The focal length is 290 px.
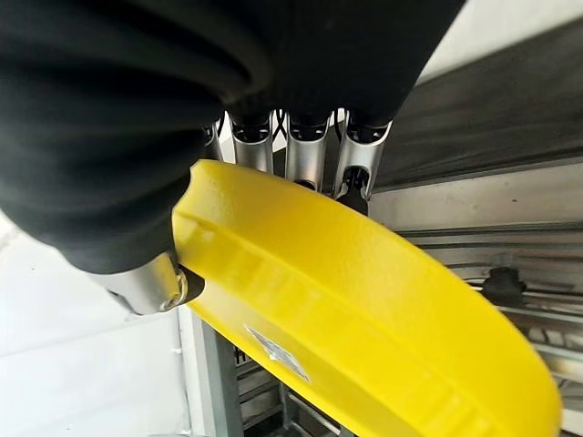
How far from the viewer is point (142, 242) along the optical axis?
0.232 ft

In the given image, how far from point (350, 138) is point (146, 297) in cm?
9.6

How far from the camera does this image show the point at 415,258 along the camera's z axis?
0.248 feet

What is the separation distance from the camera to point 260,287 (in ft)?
0.26

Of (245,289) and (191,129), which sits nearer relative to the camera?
(191,129)

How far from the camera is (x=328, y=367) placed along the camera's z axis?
5.50 inches

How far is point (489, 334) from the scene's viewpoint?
0.07 m

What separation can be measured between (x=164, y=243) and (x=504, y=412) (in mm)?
95

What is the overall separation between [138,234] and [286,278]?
0.04 meters

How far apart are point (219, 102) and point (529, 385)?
10.2 cm

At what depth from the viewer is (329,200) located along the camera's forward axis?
0.262ft

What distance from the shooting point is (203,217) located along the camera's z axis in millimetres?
87

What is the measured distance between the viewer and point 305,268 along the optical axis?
7.3cm

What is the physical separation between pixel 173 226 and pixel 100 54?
55 mm

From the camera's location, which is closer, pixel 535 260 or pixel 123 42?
pixel 123 42

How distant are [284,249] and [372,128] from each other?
61 millimetres

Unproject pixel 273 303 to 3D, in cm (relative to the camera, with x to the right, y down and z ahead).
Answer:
(-0.1, 2.0, 7.9)

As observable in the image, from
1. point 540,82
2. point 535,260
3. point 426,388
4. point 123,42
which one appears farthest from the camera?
point 535,260

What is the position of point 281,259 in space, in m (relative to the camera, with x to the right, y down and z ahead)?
(0.001, 0.007, 0.074)

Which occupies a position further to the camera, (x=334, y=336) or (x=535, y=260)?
(x=535, y=260)

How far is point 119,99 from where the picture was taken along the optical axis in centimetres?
4.8

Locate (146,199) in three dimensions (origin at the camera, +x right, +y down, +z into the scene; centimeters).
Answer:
(-2.9, -0.7, 6.4)

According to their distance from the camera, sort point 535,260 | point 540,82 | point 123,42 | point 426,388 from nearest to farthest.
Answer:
point 123,42 → point 426,388 → point 540,82 → point 535,260
